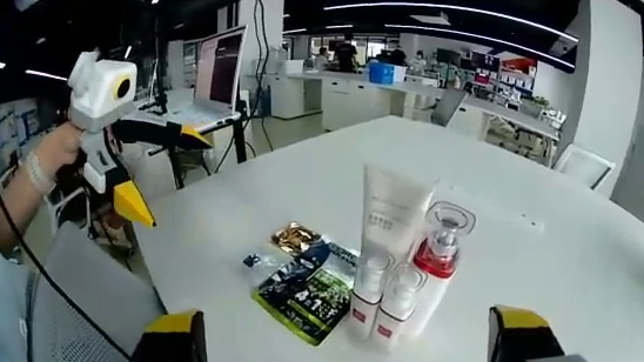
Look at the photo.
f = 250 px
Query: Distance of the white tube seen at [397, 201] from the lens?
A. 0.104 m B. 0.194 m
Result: B. 0.194 m
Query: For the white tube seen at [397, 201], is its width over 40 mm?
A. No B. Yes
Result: B. Yes
